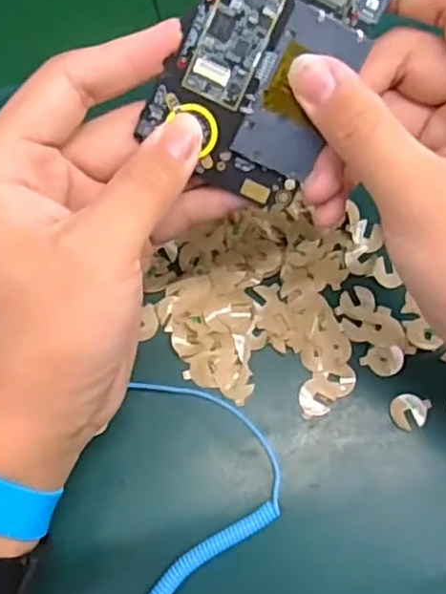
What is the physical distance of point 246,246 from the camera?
344mm

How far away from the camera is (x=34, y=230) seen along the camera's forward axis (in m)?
0.22

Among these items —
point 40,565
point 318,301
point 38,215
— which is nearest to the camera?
point 38,215

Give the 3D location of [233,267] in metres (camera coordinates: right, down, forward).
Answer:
(0.005, -0.014, 0.343)

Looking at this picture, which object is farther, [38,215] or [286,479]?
[286,479]

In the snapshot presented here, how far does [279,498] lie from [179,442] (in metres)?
0.06

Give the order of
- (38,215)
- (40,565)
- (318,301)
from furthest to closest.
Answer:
(318,301), (40,565), (38,215)

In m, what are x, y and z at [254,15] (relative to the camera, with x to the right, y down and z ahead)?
(0.011, -0.101, 0.244)

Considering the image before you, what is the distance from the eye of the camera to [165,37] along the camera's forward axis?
0.798 feet

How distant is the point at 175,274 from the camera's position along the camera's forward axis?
345mm

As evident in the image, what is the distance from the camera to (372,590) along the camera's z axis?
0.983 feet

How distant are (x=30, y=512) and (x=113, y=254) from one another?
0.343 ft

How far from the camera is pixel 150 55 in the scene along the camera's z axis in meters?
0.24

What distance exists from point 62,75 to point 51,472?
14.2cm

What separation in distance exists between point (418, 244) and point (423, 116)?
61 mm

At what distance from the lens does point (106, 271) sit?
0.22 m

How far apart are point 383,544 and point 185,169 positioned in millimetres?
195

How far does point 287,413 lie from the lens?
1.060 ft

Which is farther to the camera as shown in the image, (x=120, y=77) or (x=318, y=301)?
(x=318, y=301)

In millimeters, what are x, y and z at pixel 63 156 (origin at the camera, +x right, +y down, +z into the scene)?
(-59, -52, 248)

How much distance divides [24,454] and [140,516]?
0.10 metres

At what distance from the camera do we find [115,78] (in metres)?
0.24
